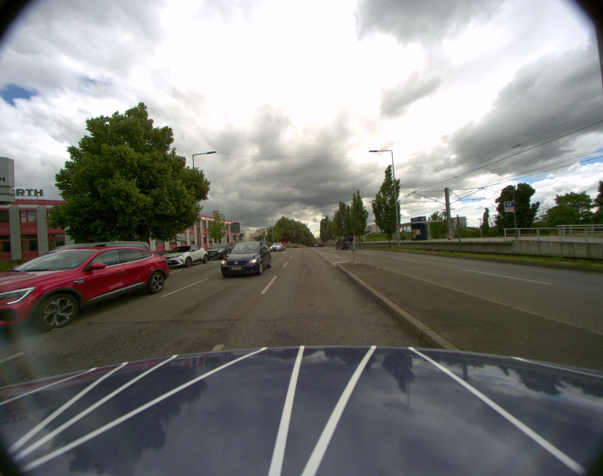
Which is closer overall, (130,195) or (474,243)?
(130,195)

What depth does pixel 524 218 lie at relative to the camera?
39007 mm

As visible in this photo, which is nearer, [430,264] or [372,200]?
[430,264]

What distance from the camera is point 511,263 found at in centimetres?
1035

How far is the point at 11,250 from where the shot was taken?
25.5m

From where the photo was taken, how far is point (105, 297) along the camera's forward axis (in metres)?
5.06

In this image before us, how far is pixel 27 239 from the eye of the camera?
80.8 ft

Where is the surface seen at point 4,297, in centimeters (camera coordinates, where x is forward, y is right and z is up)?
(360, -507, -97)

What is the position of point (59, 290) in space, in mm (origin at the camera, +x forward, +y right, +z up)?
(4134, -4749, -979)

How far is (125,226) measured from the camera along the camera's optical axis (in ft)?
43.8

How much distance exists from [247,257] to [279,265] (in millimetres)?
4716

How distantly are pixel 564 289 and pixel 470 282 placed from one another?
2.10 metres

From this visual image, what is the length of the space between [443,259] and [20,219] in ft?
142

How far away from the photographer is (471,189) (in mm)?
25788

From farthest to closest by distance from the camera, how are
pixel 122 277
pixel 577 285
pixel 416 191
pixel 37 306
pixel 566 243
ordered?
pixel 416 191 > pixel 566 243 > pixel 577 285 > pixel 122 277 > pixel 37 306

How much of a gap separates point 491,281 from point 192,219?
2129 cm

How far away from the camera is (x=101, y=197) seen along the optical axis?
12087mm

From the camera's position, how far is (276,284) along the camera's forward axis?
8.00m

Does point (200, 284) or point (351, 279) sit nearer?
point (351, 279)

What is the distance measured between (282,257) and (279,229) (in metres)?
54.5

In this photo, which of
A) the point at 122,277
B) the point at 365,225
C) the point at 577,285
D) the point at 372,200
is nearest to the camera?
the point at 122,277

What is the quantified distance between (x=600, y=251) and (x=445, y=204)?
48.4 feet

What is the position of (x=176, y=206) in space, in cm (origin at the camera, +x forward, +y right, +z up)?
(1497, -889, 240)
